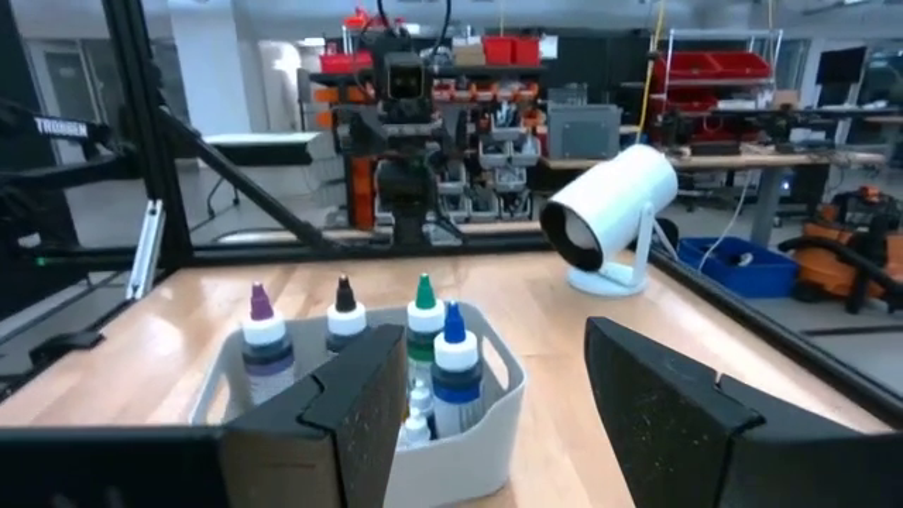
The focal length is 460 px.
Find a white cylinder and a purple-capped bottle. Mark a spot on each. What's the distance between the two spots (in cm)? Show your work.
White cylinder: at (590, 213), depth ≈ 53.5 cm
Purple-capped bottle: at (268, 353), depth ≈ 32.4 cm
Gap across the image ≈ 31.6 cm
Depth gap = 53.5 - 32.4 = 21.1 cm
Straight-line distance = sqrt(gap across the image^2 + depth gap^2) = sqrt(31.6^2 + 21.1^2) = 38.0 cm
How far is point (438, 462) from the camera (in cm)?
25.7
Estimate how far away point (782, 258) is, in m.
2.474
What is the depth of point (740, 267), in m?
2.407
